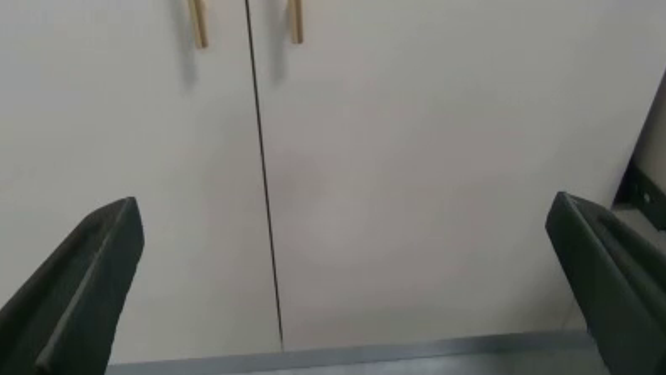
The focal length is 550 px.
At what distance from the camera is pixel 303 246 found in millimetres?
649

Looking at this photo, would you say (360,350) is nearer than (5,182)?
No

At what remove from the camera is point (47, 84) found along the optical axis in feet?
1.632

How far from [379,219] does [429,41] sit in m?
0.210

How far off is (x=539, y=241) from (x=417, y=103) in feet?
0.871

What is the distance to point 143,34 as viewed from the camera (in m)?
0.484

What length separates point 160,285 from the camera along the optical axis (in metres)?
0.654

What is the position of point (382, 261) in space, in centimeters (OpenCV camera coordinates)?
(6.2, 9.3, 68.1)

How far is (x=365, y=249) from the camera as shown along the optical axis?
666 millimetres

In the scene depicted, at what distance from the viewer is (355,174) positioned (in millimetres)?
599

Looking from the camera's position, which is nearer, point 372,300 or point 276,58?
point 276,58

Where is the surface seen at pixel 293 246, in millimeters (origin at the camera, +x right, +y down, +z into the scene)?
(-46, 70, 647)

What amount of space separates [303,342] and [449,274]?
0.726 ft

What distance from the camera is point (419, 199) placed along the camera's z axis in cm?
63.1

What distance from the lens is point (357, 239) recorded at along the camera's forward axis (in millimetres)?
655

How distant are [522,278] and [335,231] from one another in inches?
10.73

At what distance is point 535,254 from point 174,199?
45.3 cm

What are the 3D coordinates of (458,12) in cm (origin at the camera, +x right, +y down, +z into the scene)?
(11.2, -15.5, 51.2)

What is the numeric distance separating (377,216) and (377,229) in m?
0.021

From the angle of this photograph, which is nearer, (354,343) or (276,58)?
(276,58)

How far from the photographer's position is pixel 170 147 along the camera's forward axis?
550 millimetres
